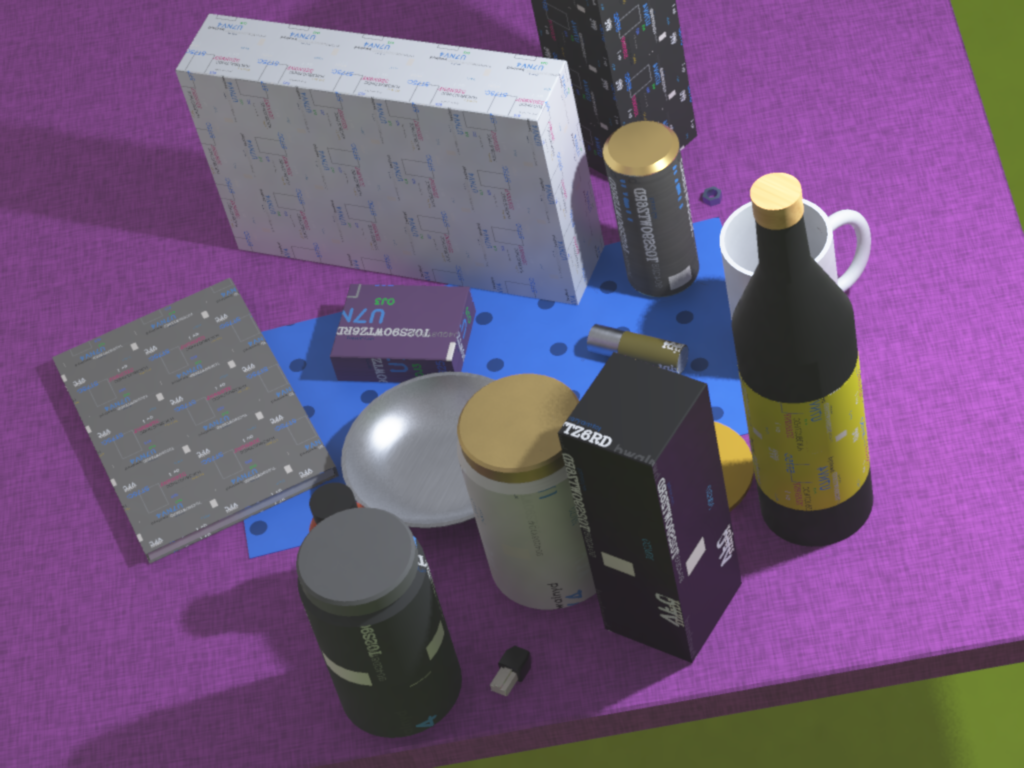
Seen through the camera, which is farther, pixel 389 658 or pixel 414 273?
pixel 414 273

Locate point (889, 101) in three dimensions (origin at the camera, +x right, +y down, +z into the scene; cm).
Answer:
(28.6, -21.4, 205.3)

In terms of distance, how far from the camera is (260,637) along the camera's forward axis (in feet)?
5.992

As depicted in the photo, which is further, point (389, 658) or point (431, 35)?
point (431, 35)

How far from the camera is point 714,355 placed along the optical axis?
191.9 centimetres

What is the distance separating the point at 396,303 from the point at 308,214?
101 mm

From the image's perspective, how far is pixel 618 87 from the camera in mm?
1958

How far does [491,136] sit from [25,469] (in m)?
0.421

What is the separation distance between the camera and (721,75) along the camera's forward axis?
2.102 meters

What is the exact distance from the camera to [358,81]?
1.883m

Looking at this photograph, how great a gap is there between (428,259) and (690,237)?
7.78 inches

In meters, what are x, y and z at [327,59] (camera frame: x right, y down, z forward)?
(-0.129, -0.228, 1.903)

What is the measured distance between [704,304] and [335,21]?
1.495 feet

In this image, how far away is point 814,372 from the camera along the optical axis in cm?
166.5

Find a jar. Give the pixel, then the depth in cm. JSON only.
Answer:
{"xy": [524, 490], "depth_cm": 170.0}

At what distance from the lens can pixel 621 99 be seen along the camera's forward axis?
1.967 metres

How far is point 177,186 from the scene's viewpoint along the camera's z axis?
2.122 meters

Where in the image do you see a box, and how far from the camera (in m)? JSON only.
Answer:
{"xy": [396, 155], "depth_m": 1.910}

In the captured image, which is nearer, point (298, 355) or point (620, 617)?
point (620, 617)
